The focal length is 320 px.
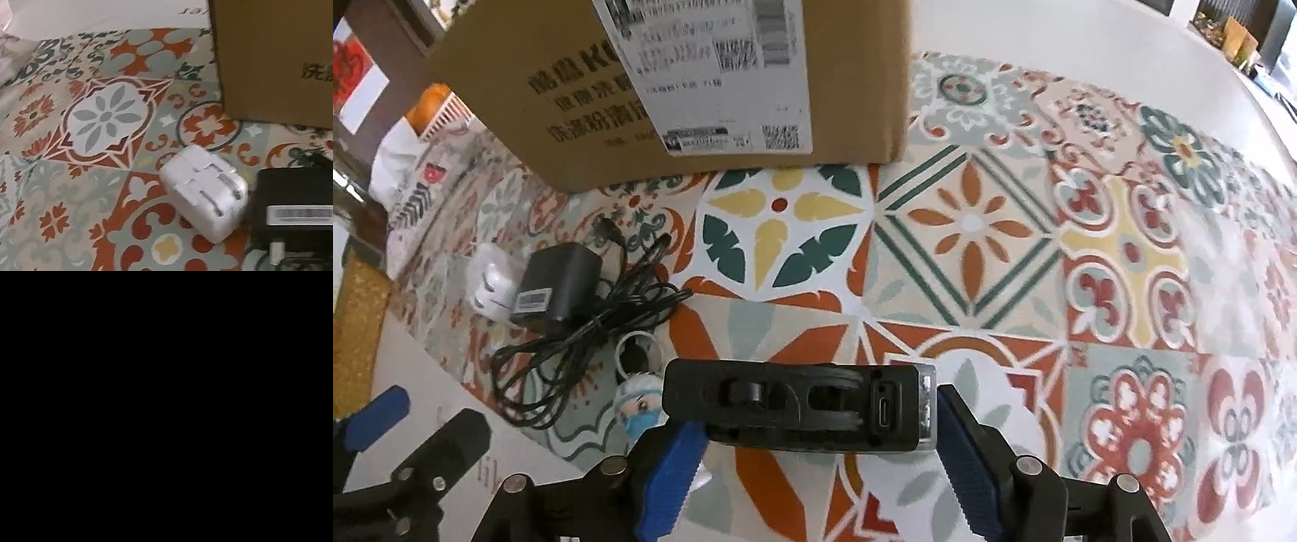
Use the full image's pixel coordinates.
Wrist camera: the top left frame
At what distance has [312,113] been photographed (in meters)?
0.20

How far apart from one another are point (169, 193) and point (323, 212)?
0.09 m

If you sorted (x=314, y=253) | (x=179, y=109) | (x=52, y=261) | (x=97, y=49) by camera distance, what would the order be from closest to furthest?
1. (x=314, y=253)
2. (x=52, y=261)
3. (x=179, y=109)
4. (x=97, y=49)

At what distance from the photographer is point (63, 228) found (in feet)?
0.70

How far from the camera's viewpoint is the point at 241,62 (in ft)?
0.64

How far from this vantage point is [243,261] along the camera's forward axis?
0.552 feet

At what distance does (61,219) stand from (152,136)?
0.09m

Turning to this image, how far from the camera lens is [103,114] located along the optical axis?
28.0cm

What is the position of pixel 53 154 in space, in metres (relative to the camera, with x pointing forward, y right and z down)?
(0.264, -0.098, 0.012)

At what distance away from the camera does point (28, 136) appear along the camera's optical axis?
29.2 centimetres

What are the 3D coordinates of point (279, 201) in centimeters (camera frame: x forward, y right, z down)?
(15.8, 6.0, 3.4)

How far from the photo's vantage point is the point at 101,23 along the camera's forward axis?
40.9cm

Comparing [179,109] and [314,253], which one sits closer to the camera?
[314,253]

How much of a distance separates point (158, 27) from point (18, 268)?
11.41 inches

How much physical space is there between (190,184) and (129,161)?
8.8cm

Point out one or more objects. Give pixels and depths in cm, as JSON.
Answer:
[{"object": "white plug charger", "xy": [205, 194], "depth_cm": 15.3}, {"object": "black power adapter", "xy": [300, 204], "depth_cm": 15.2}]

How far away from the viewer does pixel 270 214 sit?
0.15 metres

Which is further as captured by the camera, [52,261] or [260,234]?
[52,261]
